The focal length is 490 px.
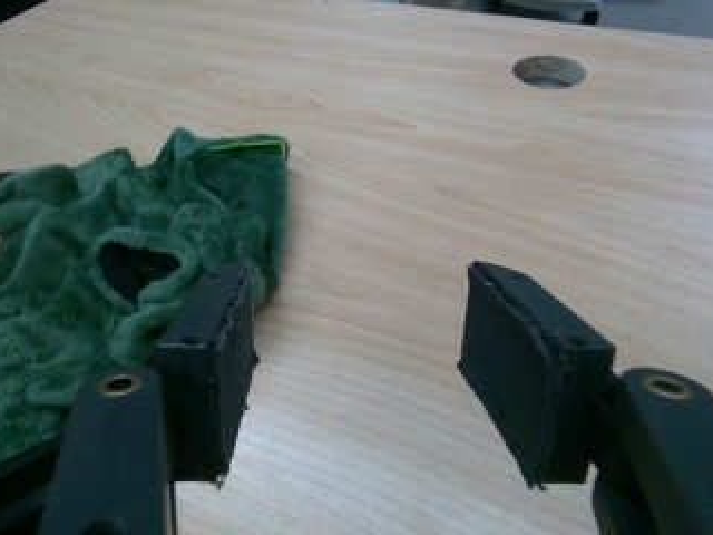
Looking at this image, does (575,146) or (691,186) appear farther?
(575,146)

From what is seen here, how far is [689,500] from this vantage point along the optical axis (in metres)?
0.051

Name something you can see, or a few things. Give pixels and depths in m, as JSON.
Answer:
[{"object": "garment", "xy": [90, 290], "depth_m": 0.208}]

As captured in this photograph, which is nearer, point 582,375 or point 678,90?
point 582,375

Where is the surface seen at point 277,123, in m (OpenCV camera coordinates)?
(-0.056, -0.100, 0.335)

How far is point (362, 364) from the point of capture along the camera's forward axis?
208mm

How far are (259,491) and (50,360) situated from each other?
0.103 metres

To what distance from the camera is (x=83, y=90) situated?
0.383 metres

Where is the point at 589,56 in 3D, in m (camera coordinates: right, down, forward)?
(0.172, -0.157, 0.373)

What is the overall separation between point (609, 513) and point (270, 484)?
0.135 metres

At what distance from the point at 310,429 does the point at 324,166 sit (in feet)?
0.553

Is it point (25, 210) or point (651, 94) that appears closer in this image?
point (25, 210)

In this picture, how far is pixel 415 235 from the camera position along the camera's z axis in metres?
0.258

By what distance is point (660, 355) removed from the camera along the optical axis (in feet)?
0.680

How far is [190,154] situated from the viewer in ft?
0.900

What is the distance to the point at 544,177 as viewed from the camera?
285 millimetres

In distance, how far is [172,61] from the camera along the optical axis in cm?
40.8

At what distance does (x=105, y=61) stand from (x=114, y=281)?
0.311 meters
